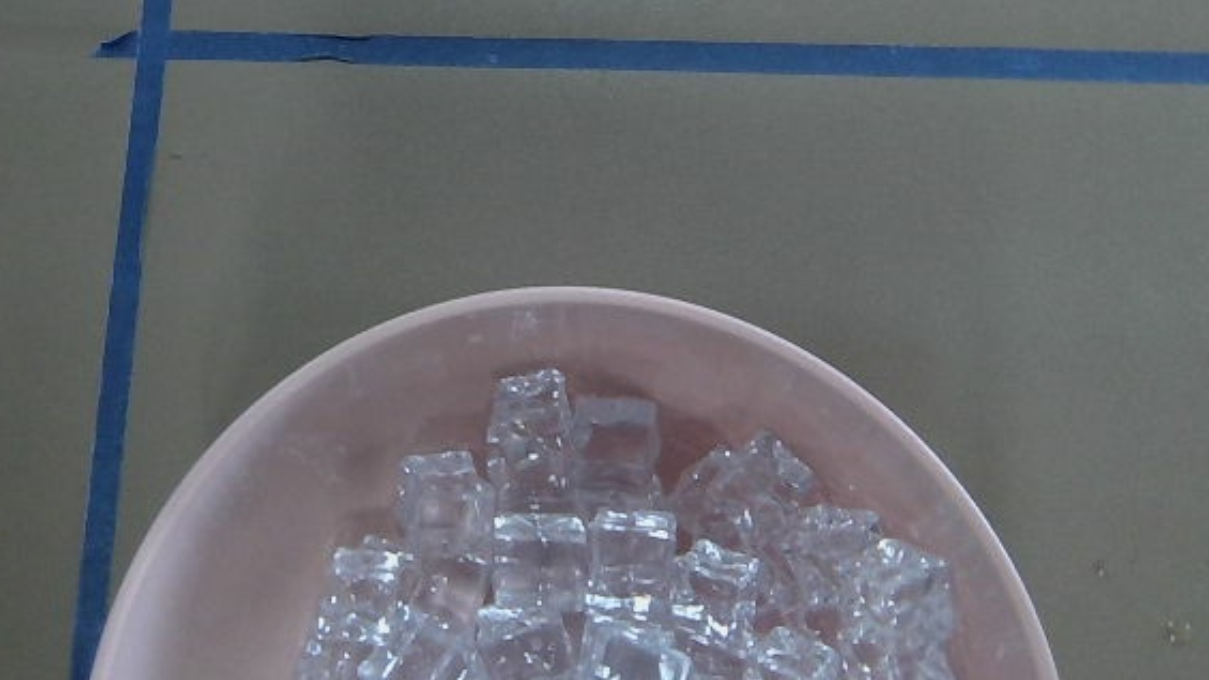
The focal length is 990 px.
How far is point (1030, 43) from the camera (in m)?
0.32
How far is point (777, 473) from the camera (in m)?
0.26
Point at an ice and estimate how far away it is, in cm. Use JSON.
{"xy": [540, 567], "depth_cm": 25.6}
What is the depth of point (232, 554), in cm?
23.6
